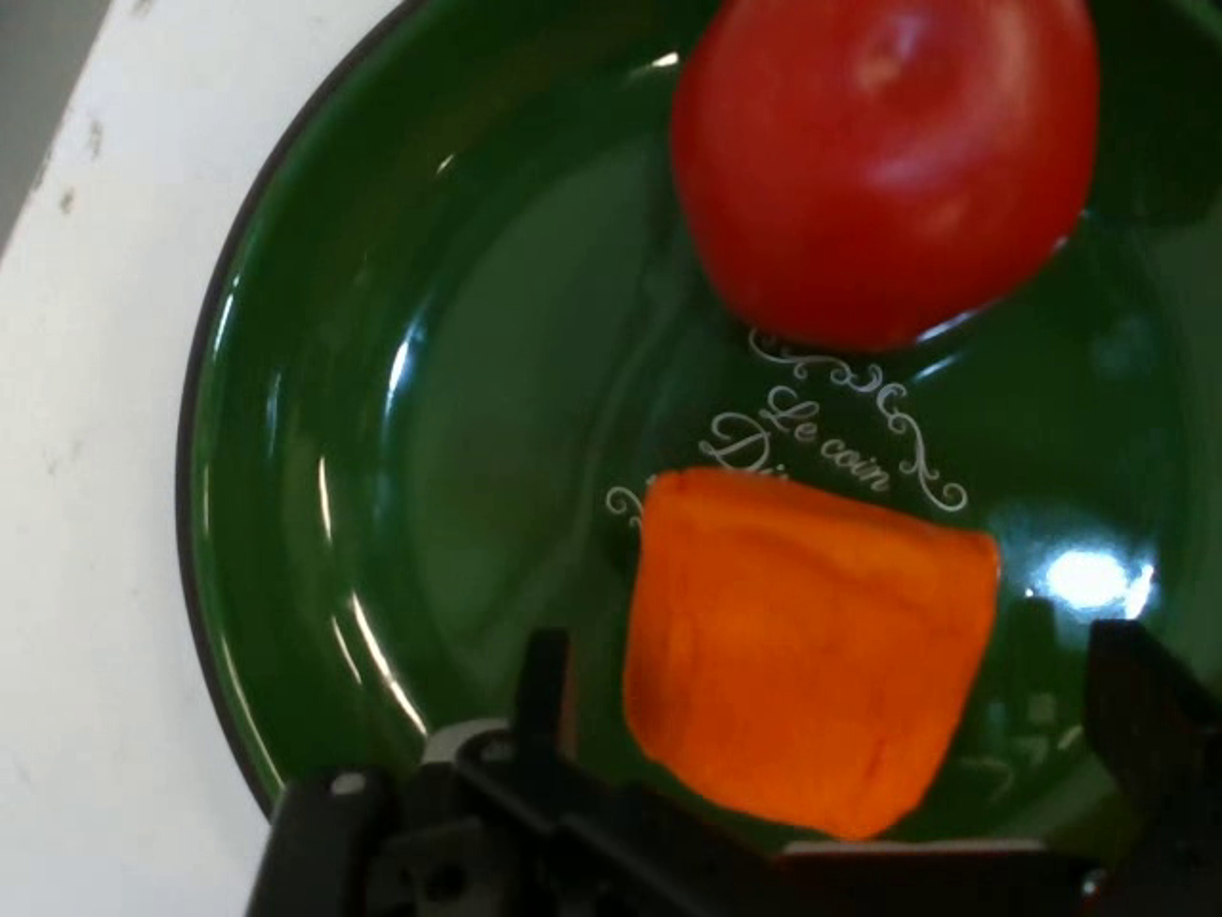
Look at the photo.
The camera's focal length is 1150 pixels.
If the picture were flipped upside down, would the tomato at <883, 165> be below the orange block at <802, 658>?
Yes.
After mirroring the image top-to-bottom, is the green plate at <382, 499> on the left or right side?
Left.
